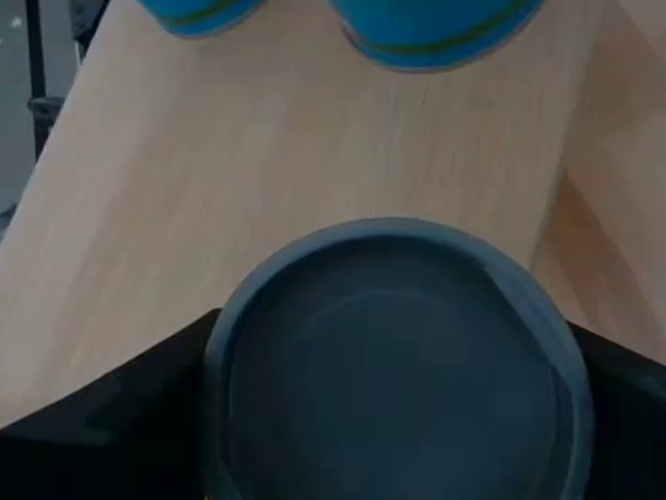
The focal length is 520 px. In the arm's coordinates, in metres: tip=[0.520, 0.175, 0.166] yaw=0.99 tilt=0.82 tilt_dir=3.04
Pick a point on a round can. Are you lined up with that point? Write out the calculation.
Round can: pixel (393, 376)
Where the gripper would land if lowered vertically: (393, 340)
Offset right in the image ≈ 0.009 m
Offset up in the image ≈ -0.010 m
Image right, in the arm's axes = (cos(yaw), sin(yaw)) = (cos(0.99), sin(0.99)) = (0.549, 0.836)
Image up, in the arm's axes = (-sin(yaw), cos(yaw)) = (-0.836, 0.549)
Move = offset right × image right + offset up × image up = 0.009 × (0.549, 0.836) + (-0.010) × (-0.836, 0.549) = (0.013, 0.002) m
Target = tip + move = (0.520, 0.175) + (0.013, 0.002) = (0.533, 0.177) m
Length of the move = √(0.013² + 0.002²) = 0.013 m
Lined up (within 0.02 m)? 0.013 < 0.02, so yes
